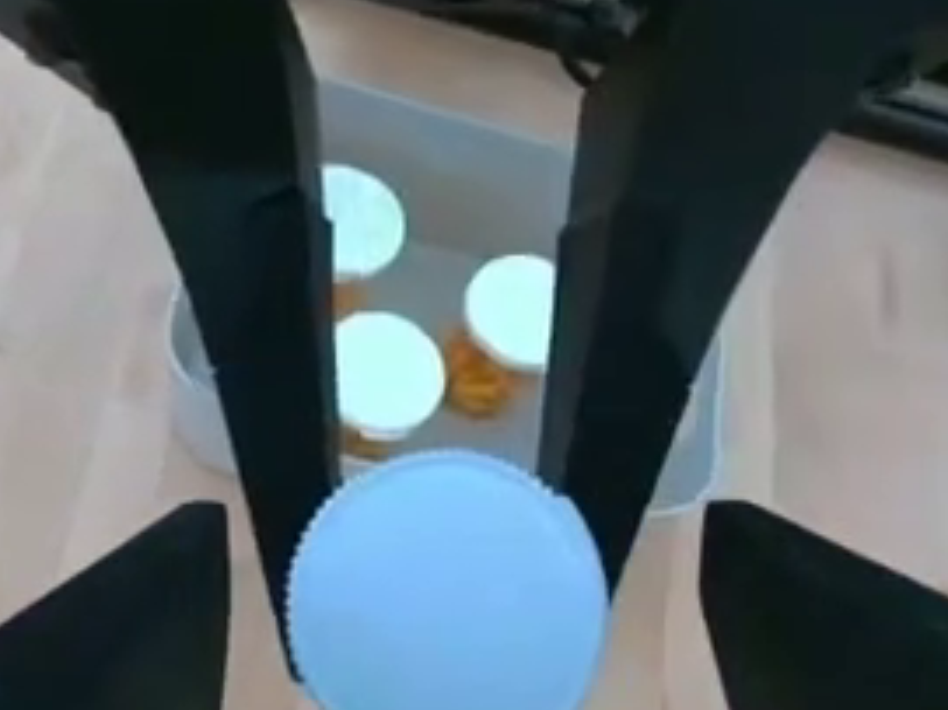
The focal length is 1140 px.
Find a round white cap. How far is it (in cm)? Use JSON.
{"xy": [449, 589], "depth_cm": 9.5}
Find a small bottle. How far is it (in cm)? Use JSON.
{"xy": [494, 348], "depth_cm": 40.6}
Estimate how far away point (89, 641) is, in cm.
7.6
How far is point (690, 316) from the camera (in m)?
0.11
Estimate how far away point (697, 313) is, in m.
0.11
